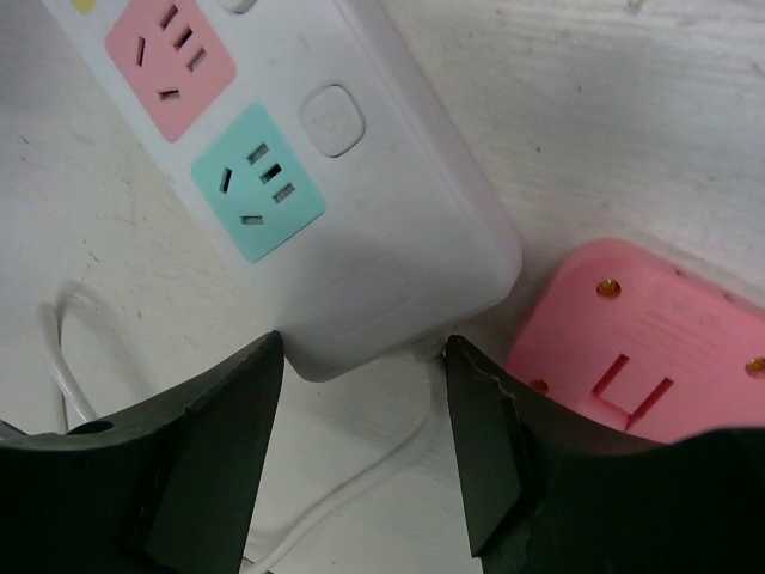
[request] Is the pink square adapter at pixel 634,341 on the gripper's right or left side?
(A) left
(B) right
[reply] B
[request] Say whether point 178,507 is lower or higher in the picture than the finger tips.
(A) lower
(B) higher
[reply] A
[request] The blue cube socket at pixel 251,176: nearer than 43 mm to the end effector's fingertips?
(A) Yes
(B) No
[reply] B
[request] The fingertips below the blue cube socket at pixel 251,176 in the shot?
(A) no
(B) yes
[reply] B
